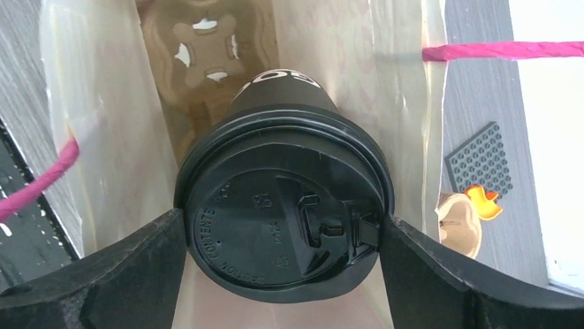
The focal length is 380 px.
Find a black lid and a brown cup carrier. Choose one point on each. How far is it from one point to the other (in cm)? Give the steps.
Black lid: pixel (285, 194), depth ≈ 13.5 cm
Brown cup carrier: pixel (208, 26), depth ≈ 32.7 cm
Offset in the image plane ≈ 15.0 cm
Depth offset = 32.7 - 13.5 = 19.2 cm
Total distance = sqrt(offset in the image plane^2 + depth offset^2) = sqrt(15.0^2 + 19.2^2) = 24.4 cm
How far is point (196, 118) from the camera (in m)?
0.35
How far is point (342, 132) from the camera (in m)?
0.14
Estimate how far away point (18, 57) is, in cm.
30.9
